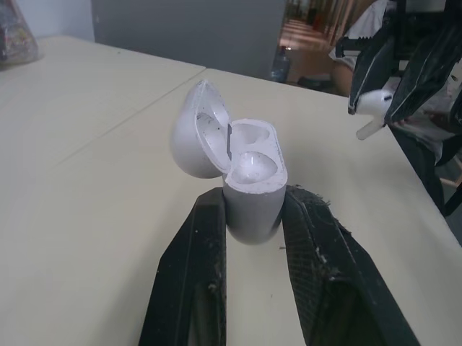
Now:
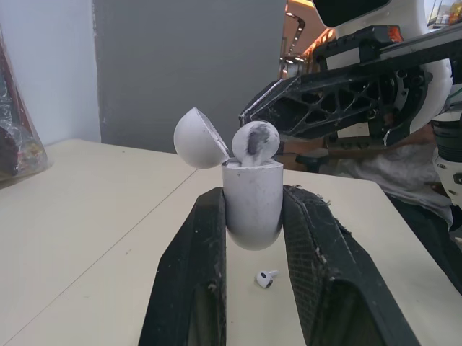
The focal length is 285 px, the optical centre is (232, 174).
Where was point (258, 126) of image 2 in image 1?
moved
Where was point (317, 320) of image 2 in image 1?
on the gripper
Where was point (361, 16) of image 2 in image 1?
out of view
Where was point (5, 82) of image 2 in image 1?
out of view
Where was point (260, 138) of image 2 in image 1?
moved
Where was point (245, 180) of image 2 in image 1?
moved
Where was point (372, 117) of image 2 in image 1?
moved
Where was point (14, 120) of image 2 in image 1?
out of view
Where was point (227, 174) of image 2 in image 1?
moved
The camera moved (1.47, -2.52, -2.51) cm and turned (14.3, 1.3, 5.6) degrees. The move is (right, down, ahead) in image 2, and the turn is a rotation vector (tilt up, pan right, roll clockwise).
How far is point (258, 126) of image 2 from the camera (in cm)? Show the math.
Same point in image 1: it moved, so can't triangulate
Depth by eye ≈ 8.6 cm
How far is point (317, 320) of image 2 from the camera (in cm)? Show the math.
Same point in image 1: it moves with the camera, so can't triangulate
Depth by eye ≈ 6.4 cm
